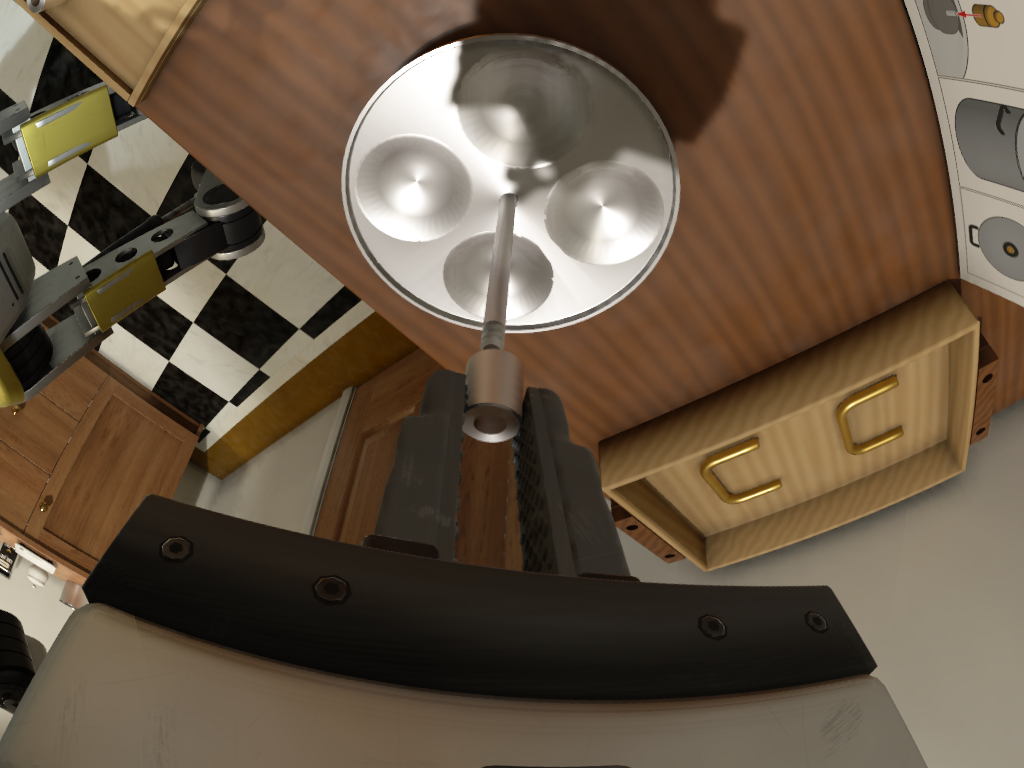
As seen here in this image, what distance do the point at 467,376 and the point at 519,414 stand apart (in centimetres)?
2.0

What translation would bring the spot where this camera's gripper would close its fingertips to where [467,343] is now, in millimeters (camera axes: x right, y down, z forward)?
(-25, -36, 212)

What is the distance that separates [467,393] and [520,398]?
15 millimetres

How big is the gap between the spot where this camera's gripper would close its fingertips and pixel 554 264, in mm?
143

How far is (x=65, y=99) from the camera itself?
0.376 meters

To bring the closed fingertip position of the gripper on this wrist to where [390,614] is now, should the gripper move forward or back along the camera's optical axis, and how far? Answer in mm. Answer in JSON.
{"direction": "back", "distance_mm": 99}

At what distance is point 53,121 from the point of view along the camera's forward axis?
34.4cm

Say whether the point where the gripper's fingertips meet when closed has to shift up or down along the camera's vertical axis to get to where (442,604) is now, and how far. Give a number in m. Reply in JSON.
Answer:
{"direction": "down", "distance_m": 0.019}

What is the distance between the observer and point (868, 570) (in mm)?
433

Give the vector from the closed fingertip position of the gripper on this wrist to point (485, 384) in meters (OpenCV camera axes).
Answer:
(-0.001, -0.007, -0.010)

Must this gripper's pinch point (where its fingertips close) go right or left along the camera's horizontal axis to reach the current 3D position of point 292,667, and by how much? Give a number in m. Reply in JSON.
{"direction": "left", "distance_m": 0.016}

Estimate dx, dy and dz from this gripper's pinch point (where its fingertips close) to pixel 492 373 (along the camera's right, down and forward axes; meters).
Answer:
(0.001, -0.010, -0.007)

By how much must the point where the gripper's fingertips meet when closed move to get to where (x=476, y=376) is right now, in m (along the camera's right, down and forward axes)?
(-0.004, -0.009, -0.006)

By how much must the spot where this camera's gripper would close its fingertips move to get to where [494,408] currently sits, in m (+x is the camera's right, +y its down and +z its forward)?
(0.002, -0.001, -0.014)

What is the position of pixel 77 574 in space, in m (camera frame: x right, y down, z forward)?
(-1.425, 0.625, 1.169)

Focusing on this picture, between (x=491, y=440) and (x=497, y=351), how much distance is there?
26mm

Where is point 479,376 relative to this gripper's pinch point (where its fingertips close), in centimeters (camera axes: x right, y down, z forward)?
(-0.3, -0.9, -0.7)

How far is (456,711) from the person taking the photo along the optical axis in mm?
44

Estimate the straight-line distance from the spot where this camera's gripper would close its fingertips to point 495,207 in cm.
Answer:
13.6

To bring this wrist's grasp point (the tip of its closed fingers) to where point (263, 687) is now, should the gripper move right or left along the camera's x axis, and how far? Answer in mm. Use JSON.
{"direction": "left", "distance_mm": 18}
